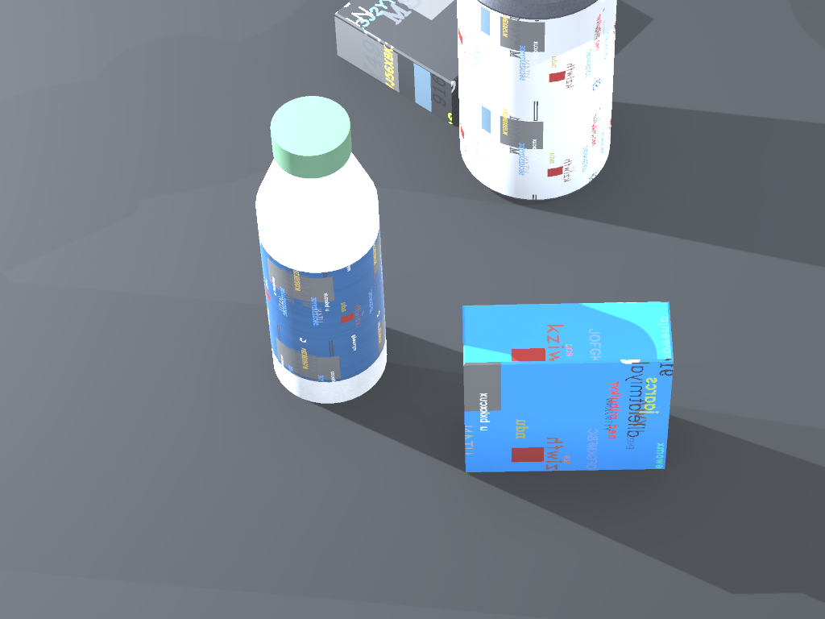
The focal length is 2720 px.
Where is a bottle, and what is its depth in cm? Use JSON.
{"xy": [321, 256], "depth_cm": 104.4}
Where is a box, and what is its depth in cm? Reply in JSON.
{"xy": [566, 386], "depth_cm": 105.0}
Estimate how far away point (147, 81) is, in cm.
123.3
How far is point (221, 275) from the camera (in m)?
1.163
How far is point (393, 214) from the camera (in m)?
1.181
